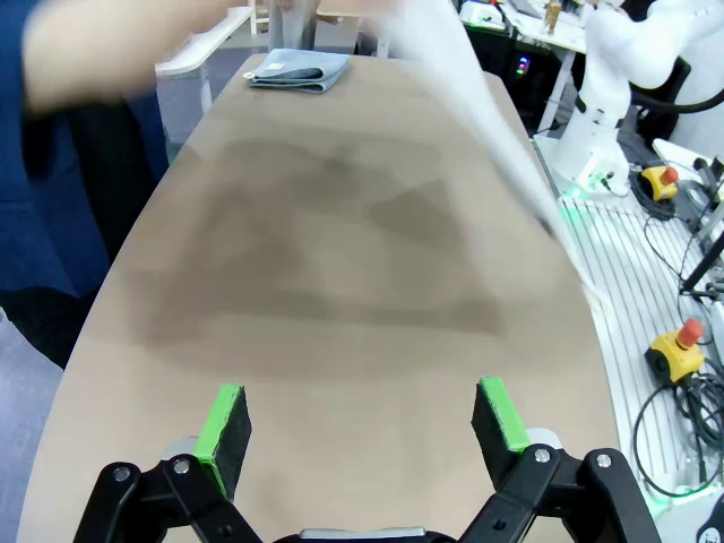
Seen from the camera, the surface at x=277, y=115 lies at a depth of 67.5 cm.
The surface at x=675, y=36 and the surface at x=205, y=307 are 85.3 cm apart.
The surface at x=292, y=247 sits 48.5 cm from the camera.
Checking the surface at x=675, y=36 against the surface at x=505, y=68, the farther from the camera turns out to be the surface at x=505, y=68.
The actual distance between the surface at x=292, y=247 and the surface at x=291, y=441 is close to 23.1 cm.
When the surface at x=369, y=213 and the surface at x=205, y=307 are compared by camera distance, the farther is the surface at x=369, y=213.
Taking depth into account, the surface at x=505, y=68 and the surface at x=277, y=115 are 191.0 cm apart.
